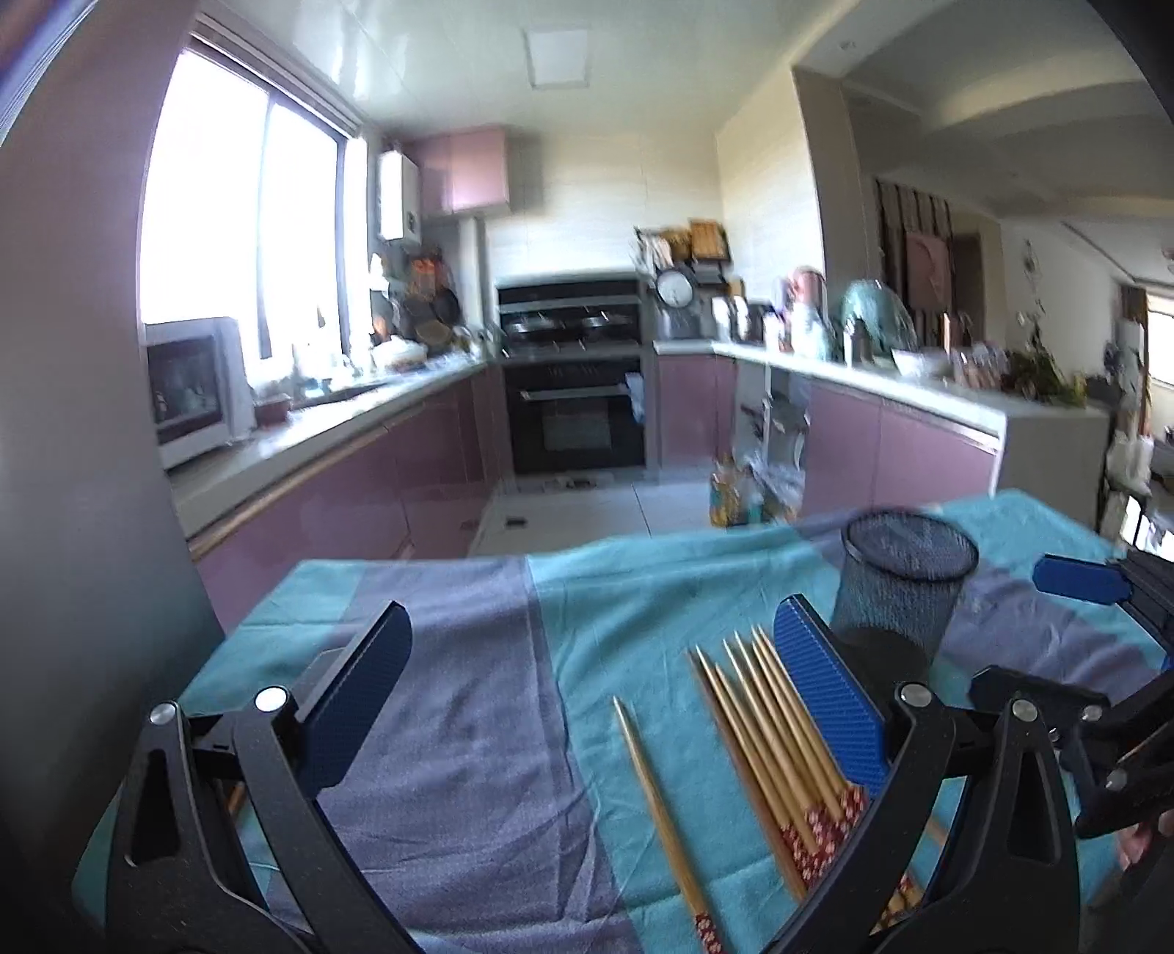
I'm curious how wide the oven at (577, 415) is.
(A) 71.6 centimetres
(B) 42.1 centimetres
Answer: A
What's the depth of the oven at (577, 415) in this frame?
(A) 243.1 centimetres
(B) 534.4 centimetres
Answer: A
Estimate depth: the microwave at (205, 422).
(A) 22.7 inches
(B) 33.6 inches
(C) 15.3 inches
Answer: A
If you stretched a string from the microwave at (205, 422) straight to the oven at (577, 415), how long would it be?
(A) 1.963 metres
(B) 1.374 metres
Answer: A
